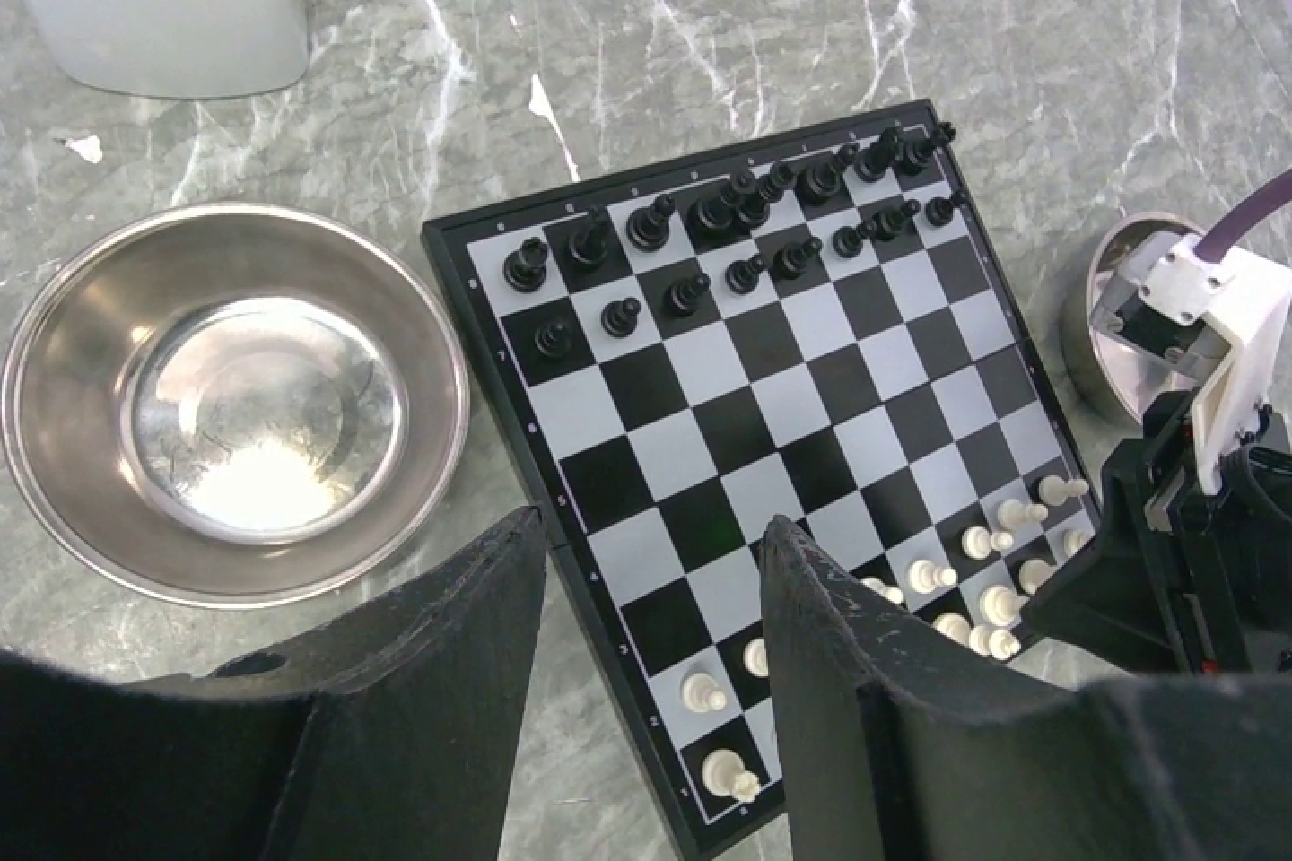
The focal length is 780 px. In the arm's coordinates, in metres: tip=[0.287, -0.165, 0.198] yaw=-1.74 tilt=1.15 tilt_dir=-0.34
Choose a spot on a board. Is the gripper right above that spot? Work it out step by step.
Board: at (835, 402)
Where the gripper would land: (506, 571)
Offset right in the picture ≈ 0.144 m
Offset up in the picture ≈ 0.082 m
Picture right, in the arm's axes = (cos(yaw), sin(yaw)) = (cos(-1.74), sin(-1.74)) = (-0.168, -0.986)
Picture up, in the arm's axes = (-sin(yaw), cos(yaw)) = (0.986, -0.168)
Move = offset right × picture right + offset up × picture up = 0.144 × (-0.168, -0.986) + 0.082 × (0.986, -0.168) = (0.057, -0.156) m
Target = tip + move = (0.287, -0.165) + (0.057, -0.156) = (0.344, -0.321) m
Length of the move = √(0.057² + (-0.156)²) = 0.166 m
Lined up (within 0.02 m)? 0.166 ≥ 0.02, so no
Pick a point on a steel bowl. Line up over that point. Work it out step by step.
Steel bowl: at (234, 404)
Where the gripper would land: (506, 571)
Offset right in the picture ≈ -0.106 m
Offset up in the picture ≈ 0.058 m
Picture right, in the arm's axes = (cos(yaw), sin(yaw)) = (cos(-1.74), sin(-1.74)) = (-0.168, -0.986)
Picture up, in the arm's axes = (-sin(yaw), cos(yaw)) = (0.986, -0.168)
Move = offset right × picture right + offset up × picture up = -0.106 × (-0.168, -0.986) + 0.058 × (0.986, -0.168) = (0.075, 0.095) m
Target = tip + move = (0.287, -0.165) + (0.075, 0.095) = (0.362, -0.070) m
Length of the move = √(0.075² + 0.095²) = 0.121 m
Lined up before moving (within 0.02 m)? 0.121 ≥ 0.02, so no
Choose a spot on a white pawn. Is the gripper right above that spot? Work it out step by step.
White pawn: at (704, 695)
Where the gripper would land: (506, 571)
Offset right in the picture ≈ 0.076 m
Offset up in the picture ≈ -0.047 m
Picture right, in the arm's axes = (cos(yaw), sin(yaw)) = (cos(-1.74), sin(-1.74)) = (-0.168, -0.986)
Picture up, in the arm's axes = (-sin(yaw), cos(yaw)) = (0.986, -0.168)
Move = offset right × picture right + offset up × picture up = 0.076 × (-0.168, -0.986) + (-0.047) × (0.986, -0.168) = (-0.059, -0.067) m
Target = tip + move = (0.287, -0.165) + (-0.059, -0.067) = (0.228, -0.232) m
Length of the move = √((-0.059)² + (-0.067)²) = 0.089 m
Lined up (within 0.02 m)? 0.089 ≥ 0.02, so no
